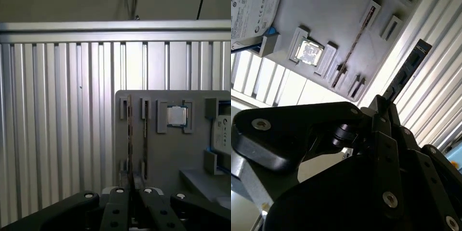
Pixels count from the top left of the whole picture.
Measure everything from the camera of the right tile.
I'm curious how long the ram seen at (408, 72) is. approximately 5.0cm
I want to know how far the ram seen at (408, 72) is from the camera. approximately 14.0cm
